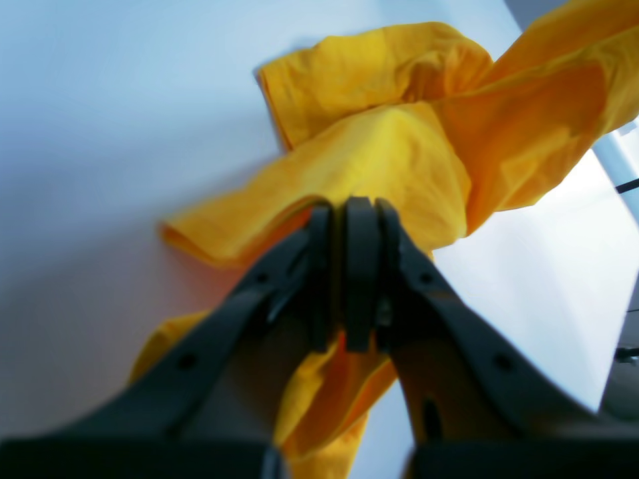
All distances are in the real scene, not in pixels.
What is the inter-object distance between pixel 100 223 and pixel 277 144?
116 mm

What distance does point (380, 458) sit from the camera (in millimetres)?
220

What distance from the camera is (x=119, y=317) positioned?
0.18m

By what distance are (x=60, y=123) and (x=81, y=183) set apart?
0.03 m

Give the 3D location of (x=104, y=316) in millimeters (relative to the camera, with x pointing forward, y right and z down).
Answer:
(178, -100, 36)

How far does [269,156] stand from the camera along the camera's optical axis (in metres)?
0.24

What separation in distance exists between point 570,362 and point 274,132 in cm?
36.1

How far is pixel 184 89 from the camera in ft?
0.75

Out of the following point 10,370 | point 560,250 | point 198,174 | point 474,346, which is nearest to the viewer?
point 474,346

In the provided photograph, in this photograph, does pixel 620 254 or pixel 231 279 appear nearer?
pixel 231 279

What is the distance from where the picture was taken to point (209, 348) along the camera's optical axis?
0.07 metres

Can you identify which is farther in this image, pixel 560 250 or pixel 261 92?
pixel 560 250

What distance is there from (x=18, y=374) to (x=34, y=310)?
0.03 meters

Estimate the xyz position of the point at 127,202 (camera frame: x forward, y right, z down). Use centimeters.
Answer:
(19.6, -9.9, -1.9)

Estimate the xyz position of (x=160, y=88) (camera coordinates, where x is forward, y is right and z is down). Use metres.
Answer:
(0.222, -0.093, -0.089)

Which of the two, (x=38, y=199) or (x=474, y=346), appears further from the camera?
(x=38, y=199)

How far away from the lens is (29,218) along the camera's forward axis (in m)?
0.17

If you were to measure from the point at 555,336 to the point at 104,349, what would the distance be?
0.38 m

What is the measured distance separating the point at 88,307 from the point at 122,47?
0.485ft

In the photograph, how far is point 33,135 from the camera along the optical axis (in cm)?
18.4

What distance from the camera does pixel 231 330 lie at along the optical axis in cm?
6.9

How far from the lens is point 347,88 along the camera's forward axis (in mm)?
270

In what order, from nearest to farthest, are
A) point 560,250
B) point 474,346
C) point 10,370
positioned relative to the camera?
point 474,346, point 10,370, point 560,250
